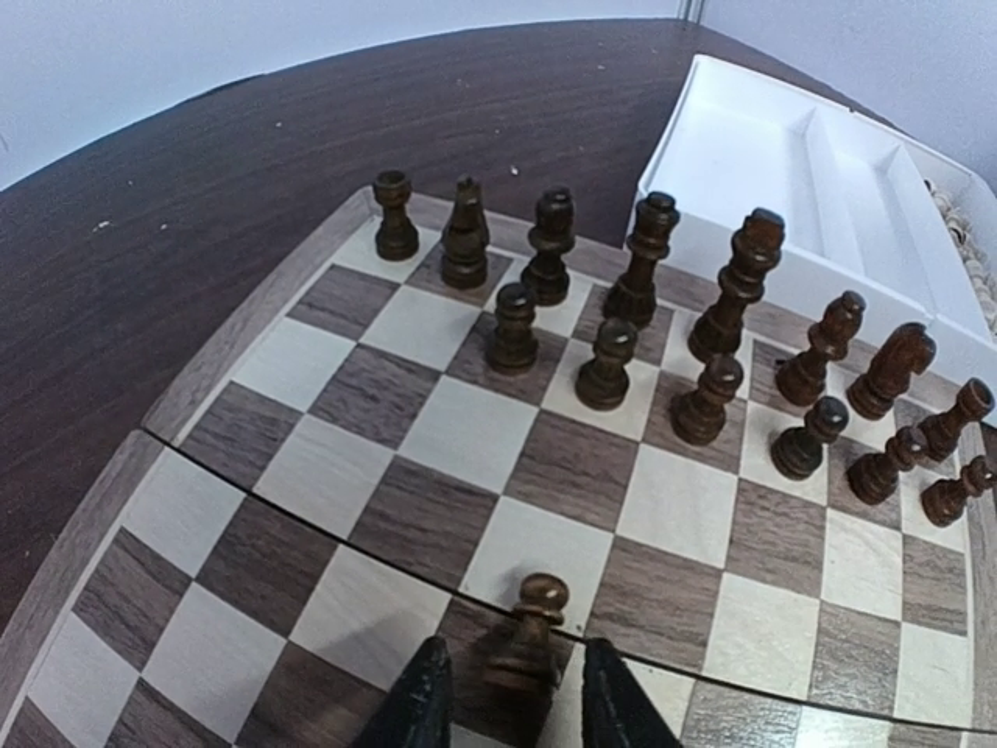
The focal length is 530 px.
vertical distance from gripper axis to the dark pawn at (697, 412) (end-effector frame)? (in mm) Answer: up: 24
Let me know the depth of the dark pawn at (697, 412). (in mm) Just the number. Answer: 139
My fingers vs the dark pawn at (697, 412): how far apart, left to right? (in mm) Answer: right: 49
How far is the chessboard at (351, 494) from my fingertips? (in mm) Just the number. Answer: 62
Would you need to slide right to line up with the white two-compartment tray at (750, 141)? (Y/N) Answer: Y.
Tool tip moves 420 mm along its heading. Still short of the white two-compartment tray at (750, 141) afterwards? (Y/N) Answer: N.
Robot, how far up or down in your own frame do you need to shift to line up with the white two-compartment tray at (750, 141)? (in mm) Answer: up: 117
